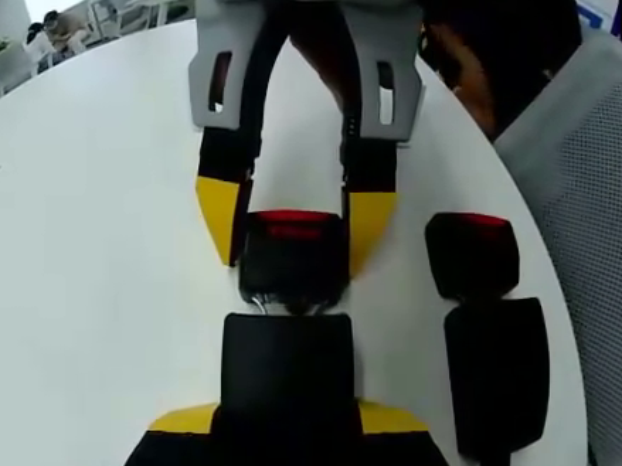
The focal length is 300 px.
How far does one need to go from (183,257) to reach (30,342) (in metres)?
0.125

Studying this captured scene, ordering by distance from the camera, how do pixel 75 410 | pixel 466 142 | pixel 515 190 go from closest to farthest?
pixel 75 410, pixel 515 190, pixel 466 142

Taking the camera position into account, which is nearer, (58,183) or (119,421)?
(119,421)

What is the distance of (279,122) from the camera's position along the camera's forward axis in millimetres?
235

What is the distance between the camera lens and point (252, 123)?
13.5cm

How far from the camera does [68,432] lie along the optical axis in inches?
3.78

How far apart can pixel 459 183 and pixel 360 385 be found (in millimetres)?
164

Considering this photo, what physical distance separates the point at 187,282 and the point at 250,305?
0.038 metres

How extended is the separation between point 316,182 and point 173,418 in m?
0.161

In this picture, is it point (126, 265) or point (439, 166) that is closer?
point (126, 265)

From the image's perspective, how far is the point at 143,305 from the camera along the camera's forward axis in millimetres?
144

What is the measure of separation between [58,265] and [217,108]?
0.502ft

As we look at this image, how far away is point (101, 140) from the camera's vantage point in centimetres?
22.6

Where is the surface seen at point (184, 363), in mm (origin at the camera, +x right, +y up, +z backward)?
(-62, -64, -129)

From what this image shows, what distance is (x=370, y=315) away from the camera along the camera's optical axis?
0.492 feet

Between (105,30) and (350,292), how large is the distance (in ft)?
9.009

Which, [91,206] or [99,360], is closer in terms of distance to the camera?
[99,360]

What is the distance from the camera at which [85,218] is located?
175mm

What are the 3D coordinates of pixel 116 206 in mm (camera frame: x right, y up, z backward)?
(-137, 22, -182)

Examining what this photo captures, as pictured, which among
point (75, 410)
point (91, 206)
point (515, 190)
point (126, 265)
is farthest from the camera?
point (515, 190)

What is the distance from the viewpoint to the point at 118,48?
0.404 metres

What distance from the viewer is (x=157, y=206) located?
183 mm

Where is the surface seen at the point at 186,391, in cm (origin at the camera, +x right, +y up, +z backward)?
(-5.9, -7.6, -12.1)
